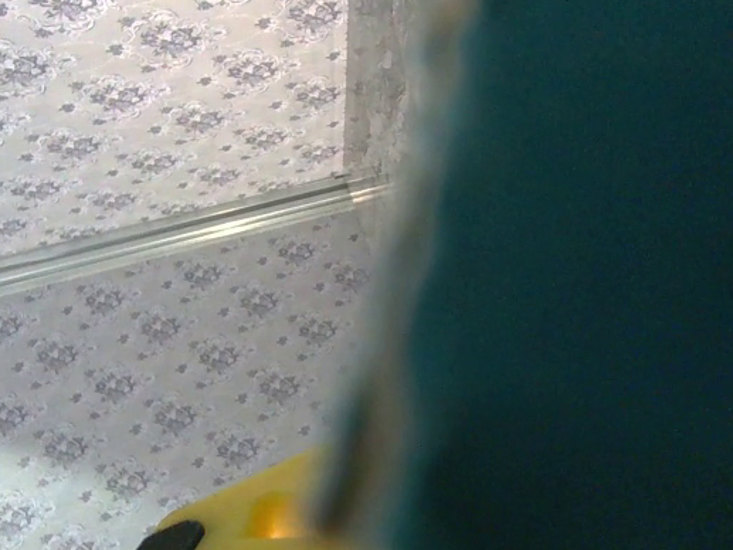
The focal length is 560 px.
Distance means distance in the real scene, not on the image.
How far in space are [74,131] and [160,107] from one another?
88 mm

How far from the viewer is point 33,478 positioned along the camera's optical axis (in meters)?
0.65

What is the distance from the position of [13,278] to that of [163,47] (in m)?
0.42

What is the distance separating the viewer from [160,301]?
2.398ft

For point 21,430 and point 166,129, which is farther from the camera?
point 21,430

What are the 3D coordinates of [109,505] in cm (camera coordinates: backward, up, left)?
(-64.2, -26.4, 29.4)

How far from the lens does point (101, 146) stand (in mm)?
574

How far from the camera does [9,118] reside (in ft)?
1.65

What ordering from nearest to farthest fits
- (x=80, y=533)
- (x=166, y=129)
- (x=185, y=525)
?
(x=185, y=525), (x=166, y=129), (x=80, y=533)

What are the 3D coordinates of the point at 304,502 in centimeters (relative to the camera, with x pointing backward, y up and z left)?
(-7.4, -3.0, 0.8)

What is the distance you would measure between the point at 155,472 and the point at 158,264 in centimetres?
26.5

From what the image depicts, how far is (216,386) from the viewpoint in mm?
695

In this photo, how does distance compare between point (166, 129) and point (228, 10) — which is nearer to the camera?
point (228, 10)

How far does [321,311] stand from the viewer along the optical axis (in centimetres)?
73.6

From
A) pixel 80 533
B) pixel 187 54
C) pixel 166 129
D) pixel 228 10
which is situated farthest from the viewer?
pixel 80 533

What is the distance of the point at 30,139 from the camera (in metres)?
0.54

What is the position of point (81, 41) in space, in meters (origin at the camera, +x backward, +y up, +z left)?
(-0.450, 0.195, 0.238)

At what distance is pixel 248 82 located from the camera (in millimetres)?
551

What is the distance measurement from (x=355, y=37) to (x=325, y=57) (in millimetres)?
58

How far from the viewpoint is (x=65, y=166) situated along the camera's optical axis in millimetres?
585

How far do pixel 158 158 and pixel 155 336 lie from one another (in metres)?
0.23

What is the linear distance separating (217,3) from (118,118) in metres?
0.17
